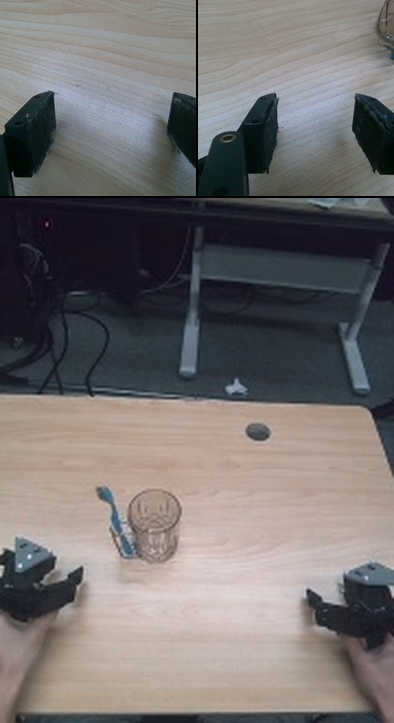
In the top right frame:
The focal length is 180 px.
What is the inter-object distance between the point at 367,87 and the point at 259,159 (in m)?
0.100

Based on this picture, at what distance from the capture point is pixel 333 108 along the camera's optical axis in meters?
0.125

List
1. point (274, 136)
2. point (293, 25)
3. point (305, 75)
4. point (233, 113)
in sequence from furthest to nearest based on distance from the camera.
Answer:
point (293, 25) > point (305, 75) > point (233, 113) > point (274, 136)

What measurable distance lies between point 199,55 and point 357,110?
0.416ft

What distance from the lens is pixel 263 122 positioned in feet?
0.242

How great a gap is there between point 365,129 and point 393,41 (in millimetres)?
84

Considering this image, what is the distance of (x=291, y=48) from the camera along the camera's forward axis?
0.502 ft

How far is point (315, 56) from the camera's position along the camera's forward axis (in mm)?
150

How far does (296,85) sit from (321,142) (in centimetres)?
4.6

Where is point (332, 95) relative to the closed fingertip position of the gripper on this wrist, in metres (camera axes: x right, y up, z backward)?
(0.015, 0.009, -0.017)

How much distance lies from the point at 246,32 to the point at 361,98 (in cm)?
12.0

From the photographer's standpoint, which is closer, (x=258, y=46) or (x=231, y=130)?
(x=231, y=130)

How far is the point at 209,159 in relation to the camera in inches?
2.23

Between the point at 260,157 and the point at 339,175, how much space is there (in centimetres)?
5.3

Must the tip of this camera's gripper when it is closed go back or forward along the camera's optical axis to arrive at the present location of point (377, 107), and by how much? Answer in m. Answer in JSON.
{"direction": "back", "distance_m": 0.031}

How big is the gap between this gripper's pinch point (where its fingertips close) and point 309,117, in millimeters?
9

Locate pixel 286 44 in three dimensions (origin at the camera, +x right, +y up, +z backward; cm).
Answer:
(-0.8, 4.7, -15.5)

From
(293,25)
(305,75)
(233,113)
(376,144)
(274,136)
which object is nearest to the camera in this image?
(376,144)

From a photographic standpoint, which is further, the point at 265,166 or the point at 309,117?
the point at 309,117

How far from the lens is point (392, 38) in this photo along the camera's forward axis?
13.3 cm

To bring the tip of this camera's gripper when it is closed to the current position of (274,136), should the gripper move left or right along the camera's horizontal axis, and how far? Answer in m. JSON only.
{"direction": "left", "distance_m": 0.023}

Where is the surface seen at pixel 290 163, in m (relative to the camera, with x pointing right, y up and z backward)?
(-0.004, -0.038, -0.104)

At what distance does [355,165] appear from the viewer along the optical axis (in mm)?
105

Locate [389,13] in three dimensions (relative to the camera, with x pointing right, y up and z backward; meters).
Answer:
(0.080, 0.073, -0.150)

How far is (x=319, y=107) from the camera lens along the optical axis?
12.5 centimetres

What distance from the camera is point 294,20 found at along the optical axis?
17.4 cm

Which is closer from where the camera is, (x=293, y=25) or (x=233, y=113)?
(x=233, y=113)
